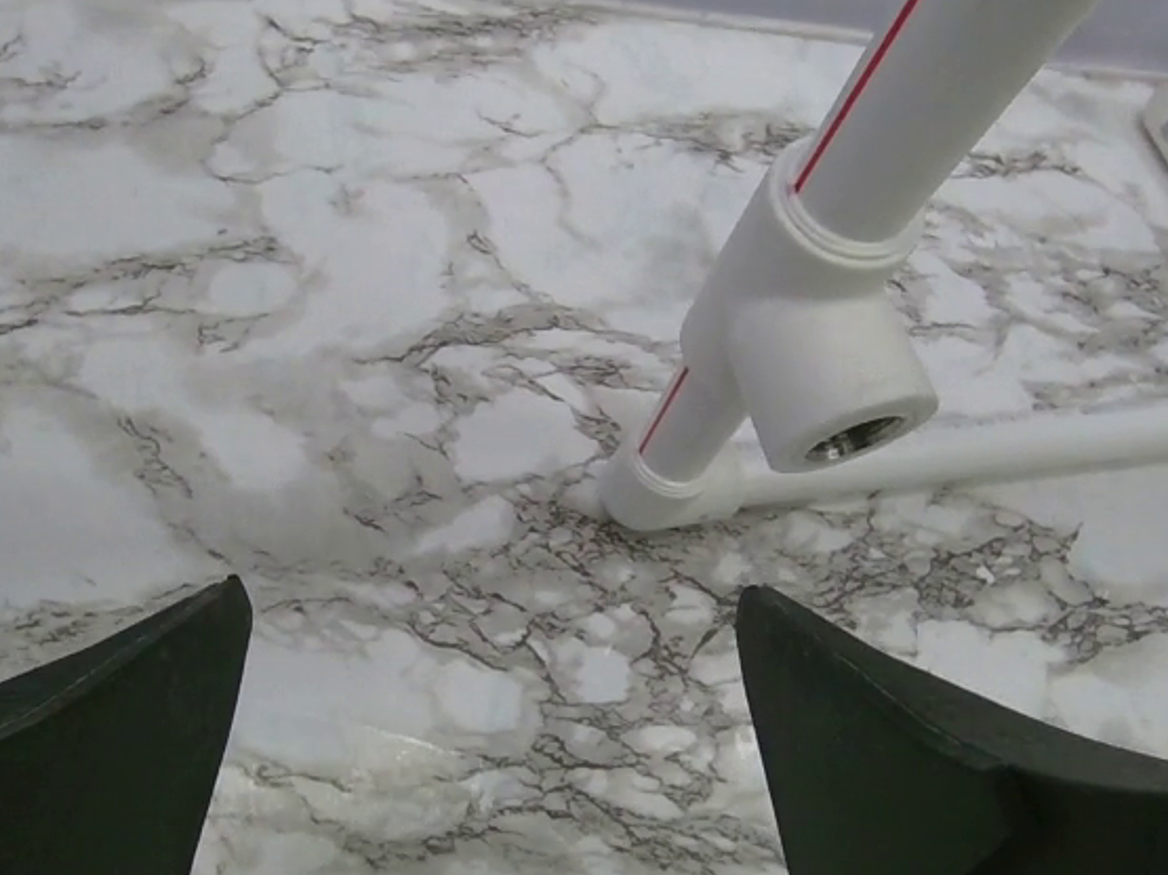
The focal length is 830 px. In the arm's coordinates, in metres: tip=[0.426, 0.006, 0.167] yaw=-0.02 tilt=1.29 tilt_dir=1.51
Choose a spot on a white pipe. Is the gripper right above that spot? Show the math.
White pipe: pixel (1042, 446)
Spot straight below the gripper: (442, 726)
Offset right in the picture ≈ 0.246 m
Offset up in the picture ≈ 0.117 m
Picture right, in the arm's axes = (cos(yaw), sin(yaw)) = (cos(-0.02), sin(-0.02)) = (1.000, -0.020)
Picture up, in the arm's axes = (-sin(yaw), cos(yaw)) = (0.020, 1.000)
Move = offset right × picture right + offset up × picture up = 0.246 × (1.000, -0.020) + 0.117 × (0.020, 1.000) = (0.248, 0.112) m
Goal = tip + move = (0.426, 0.006) + (0.248, 0.112) = (0.674, 0.118) m
Length of the move = √(0.248² + 0.112²) = 0.272 m
Lined up (within 0.02 m)? 0.272 ≥ 0.02, so no
